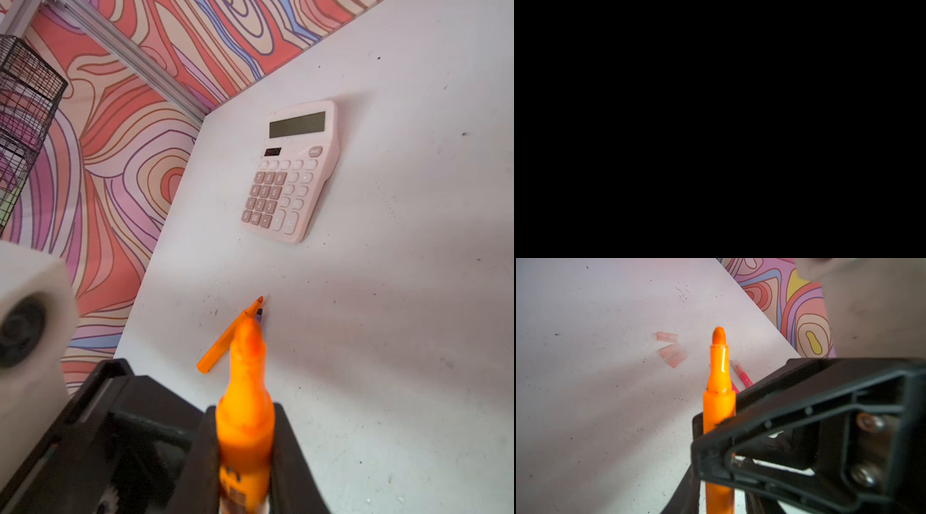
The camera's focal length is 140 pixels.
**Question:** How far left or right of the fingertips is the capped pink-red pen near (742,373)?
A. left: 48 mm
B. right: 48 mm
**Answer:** B

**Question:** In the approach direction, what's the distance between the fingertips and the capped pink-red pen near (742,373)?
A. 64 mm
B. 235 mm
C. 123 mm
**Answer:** B

